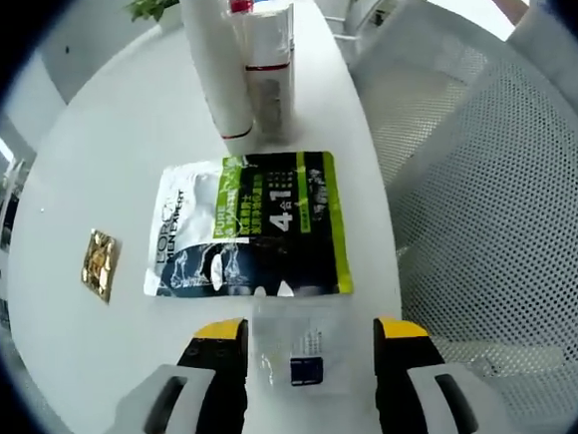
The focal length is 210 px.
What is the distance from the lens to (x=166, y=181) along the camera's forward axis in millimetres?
174

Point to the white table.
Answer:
(115, 165)

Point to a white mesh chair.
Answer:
[493,185]

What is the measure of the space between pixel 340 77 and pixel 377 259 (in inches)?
9.34

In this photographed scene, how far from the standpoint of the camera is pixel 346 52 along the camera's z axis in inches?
10.07

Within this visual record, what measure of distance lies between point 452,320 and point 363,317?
0.258 ft

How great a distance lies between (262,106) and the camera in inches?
5.42

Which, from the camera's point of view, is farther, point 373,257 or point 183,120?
point 183,120

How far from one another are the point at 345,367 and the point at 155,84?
0.47 metres

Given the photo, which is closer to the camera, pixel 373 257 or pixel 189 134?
pixel 373 257

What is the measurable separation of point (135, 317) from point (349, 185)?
0.701 feet

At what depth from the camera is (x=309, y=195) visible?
0.525 ft

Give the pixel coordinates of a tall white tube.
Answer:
(214, 55)

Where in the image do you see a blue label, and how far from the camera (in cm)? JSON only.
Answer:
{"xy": [306, 362], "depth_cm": 11.5}

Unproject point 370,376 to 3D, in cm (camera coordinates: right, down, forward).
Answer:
(5.5, 11.0, 10.7)

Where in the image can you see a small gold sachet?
(100,265)

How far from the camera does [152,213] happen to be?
163 mm

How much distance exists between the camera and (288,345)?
12.0 cm

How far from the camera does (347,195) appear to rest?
0.529 ft

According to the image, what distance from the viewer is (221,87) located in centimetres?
10.7

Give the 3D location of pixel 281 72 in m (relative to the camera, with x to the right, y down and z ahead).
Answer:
(-0.006, -0.093, 0.112)

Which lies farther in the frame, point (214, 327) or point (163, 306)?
point (163, 306)
